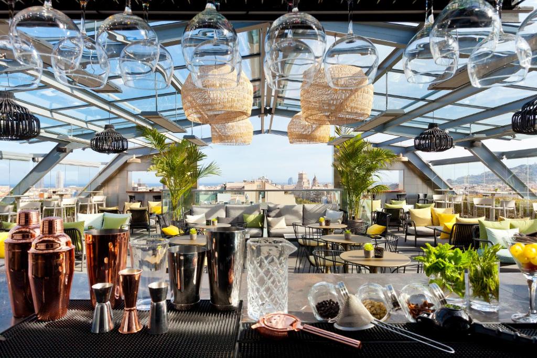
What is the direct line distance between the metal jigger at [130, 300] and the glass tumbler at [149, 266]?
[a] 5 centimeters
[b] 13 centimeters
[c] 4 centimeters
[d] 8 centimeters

[d]

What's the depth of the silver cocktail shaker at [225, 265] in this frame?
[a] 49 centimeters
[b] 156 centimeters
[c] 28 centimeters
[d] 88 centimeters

[d]

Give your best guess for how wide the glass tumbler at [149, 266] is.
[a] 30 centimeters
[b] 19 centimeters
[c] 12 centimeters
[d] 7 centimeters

[d]

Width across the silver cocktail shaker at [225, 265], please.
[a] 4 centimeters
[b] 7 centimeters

[b]

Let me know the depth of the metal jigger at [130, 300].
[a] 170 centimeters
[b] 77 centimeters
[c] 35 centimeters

[b]

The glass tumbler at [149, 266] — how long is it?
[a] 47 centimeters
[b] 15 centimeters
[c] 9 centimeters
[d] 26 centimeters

[b]

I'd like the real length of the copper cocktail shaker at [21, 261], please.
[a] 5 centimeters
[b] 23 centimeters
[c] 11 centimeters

[b]

